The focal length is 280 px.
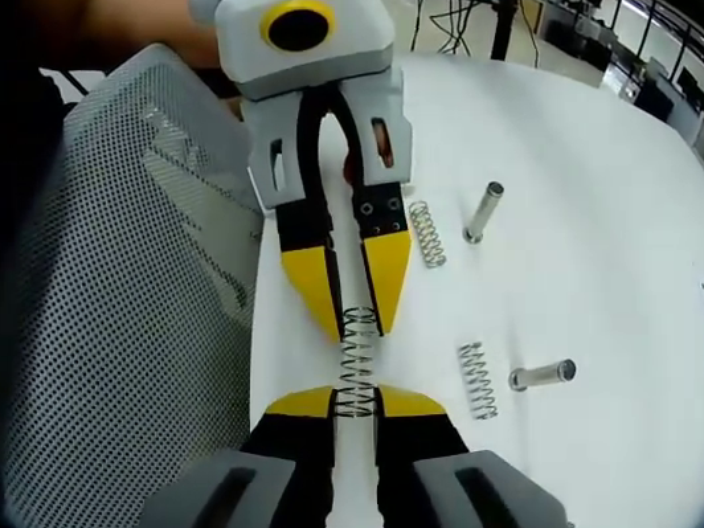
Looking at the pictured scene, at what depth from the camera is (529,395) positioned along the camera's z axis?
146 mm

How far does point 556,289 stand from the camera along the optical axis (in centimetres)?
18.0

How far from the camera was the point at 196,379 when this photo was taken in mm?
162

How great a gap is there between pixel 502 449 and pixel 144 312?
0.24m

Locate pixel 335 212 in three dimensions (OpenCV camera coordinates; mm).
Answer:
(-13, -43, 228)

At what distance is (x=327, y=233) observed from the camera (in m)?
0.13

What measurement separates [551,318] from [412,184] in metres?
0.16

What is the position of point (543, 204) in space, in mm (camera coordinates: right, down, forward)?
(182, -57, 218)

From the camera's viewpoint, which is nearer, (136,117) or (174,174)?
(136,117)

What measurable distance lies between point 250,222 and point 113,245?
0.15 m

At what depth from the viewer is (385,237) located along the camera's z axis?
0.391 ft

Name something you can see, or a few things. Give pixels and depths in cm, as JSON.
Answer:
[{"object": "pin", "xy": [483, 212], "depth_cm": 17.4}]

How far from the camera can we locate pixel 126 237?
0.13 metres

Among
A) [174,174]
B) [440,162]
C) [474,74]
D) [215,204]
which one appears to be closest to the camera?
[174,174]

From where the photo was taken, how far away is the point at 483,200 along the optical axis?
0.17 m

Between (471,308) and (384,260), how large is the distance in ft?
0.32

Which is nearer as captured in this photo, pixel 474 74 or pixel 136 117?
pixel 136 117

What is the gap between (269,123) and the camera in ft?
0.39
